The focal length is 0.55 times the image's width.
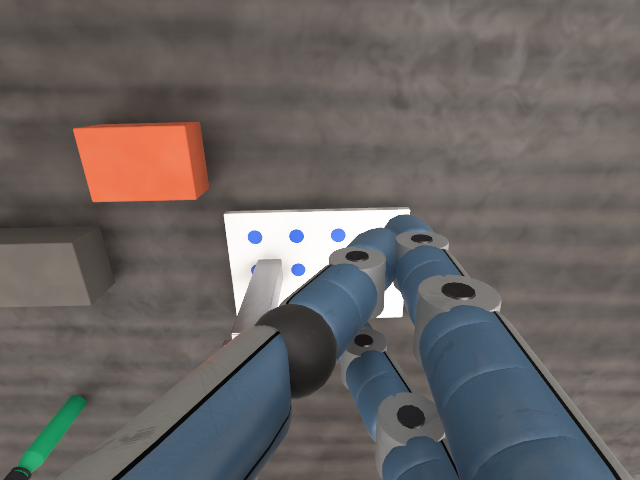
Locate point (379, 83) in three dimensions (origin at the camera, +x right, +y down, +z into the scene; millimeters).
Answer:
(63, -166, 380)

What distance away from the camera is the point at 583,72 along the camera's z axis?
0.38 meters

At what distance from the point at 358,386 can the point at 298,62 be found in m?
0.35

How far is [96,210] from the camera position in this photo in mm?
431

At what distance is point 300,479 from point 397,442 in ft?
2.10

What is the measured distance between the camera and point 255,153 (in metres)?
0.41

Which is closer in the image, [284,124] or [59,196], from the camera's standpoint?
[284,124]

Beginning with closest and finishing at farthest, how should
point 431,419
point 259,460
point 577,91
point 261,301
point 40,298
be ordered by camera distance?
point 259,460 < point 431,419 < point 261,301 < point 577,91 < point 40,298

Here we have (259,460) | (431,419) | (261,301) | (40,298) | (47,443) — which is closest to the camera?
(259,460)

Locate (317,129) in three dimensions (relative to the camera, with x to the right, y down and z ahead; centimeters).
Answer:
(-0.3, -12.2, 39.7)

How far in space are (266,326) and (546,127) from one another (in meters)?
0.44

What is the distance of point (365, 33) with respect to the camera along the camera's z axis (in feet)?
1.19

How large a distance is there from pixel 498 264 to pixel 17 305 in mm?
584

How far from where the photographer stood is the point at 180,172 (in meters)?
0.36

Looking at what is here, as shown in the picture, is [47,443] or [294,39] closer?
[294,39]

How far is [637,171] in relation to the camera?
0.42 meters

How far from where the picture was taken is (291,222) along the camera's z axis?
1.395 feet

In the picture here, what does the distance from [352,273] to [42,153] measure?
18.22 inches

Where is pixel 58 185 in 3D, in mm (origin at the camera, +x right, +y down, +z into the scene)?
(-306, -64, 420)

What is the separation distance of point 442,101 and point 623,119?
0.664 feet

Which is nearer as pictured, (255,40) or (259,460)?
(259,460)

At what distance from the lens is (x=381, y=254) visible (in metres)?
0.10

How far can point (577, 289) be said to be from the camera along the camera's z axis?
47.5 cm
